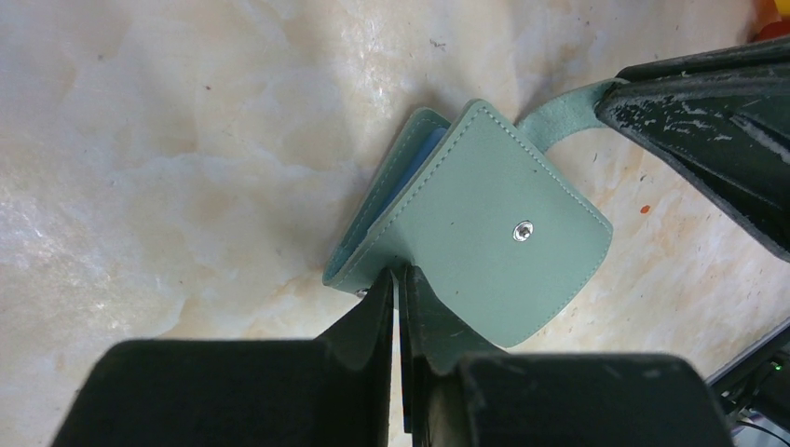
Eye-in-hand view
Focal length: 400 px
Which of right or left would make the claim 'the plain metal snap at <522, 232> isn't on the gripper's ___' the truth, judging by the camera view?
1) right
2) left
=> 2)
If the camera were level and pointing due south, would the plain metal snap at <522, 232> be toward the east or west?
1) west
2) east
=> 1)
